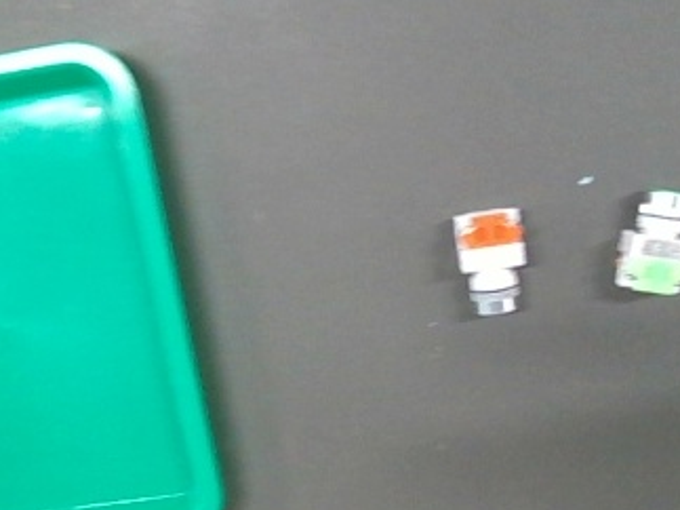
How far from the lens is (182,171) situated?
1.745 ft

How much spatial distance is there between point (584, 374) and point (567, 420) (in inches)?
1.33

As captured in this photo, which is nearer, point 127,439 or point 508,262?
point 508,262

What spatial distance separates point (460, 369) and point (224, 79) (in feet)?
0.79

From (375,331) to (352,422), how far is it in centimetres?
6.6

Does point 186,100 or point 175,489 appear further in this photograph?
point 175,489

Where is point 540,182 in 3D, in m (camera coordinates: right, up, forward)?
(0.125, 0.045, 0.519)

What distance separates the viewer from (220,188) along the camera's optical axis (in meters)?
0.53

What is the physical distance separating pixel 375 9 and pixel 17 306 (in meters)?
0.30

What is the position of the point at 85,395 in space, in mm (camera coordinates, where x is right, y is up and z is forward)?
(-176, -97, 558)

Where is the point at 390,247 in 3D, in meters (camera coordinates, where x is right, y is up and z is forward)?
(0.033, 0.004, 0.531)

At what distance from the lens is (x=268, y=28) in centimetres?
51.6

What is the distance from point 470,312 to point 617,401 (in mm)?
116

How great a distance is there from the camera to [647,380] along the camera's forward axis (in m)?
0.53

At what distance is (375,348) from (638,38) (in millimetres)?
249

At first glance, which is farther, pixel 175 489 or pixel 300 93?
pixel 175 489

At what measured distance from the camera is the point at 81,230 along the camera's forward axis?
541 millimetres

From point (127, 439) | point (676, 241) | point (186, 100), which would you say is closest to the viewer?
point (676, 241)

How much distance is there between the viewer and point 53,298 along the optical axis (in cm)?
55.0

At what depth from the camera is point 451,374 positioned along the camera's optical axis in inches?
21.28

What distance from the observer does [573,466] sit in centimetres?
54.4

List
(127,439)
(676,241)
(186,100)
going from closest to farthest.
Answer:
(676,241), (186,100), (127,439)

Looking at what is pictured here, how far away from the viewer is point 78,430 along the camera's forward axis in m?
0.56
